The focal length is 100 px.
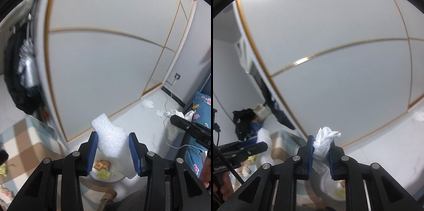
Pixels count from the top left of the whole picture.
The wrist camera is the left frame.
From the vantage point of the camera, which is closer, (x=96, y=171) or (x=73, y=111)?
(x=73, y=111)

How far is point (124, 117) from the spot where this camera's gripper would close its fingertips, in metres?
0.796

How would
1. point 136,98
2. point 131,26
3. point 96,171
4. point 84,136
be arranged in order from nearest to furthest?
point 131,26
point 96,171
point 84,136
point 136,98

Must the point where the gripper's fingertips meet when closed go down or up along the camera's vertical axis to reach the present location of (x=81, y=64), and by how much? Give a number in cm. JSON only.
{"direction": "up", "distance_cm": 17.4}

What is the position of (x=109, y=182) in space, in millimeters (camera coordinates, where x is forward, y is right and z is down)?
(338, 13, 332)

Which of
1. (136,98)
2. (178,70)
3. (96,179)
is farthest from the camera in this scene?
(178,70)

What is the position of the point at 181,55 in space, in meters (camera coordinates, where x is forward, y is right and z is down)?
(0.988, 1.055, -0.744)

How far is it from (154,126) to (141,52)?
70.7cm

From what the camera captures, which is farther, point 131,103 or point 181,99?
point 181,99

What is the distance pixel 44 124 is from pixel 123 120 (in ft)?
2.161

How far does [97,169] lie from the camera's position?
0.528 meters

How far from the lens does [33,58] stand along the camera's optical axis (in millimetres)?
275

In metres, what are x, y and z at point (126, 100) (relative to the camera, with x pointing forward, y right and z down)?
(0.741, 0.154, -0.040)

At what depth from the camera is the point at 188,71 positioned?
39.33 inches

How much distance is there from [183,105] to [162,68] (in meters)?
0.769

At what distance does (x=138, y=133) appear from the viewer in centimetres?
79.9

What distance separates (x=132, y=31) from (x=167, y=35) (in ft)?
1.426

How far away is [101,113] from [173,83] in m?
1.301

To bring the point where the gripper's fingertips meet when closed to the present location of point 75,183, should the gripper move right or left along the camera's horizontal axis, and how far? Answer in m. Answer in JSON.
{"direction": "left", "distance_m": 0.029}

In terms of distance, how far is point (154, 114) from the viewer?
39.08 inches

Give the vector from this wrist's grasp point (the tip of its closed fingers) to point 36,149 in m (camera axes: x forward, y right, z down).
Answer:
(0.087, -0.209, 0.079)

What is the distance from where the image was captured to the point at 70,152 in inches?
24.02

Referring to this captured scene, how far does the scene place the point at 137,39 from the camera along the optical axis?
368 millimetres

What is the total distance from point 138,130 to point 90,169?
832 mm

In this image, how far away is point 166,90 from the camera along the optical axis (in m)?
1.383

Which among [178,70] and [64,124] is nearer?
[64,124]

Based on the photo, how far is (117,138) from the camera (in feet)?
0.323
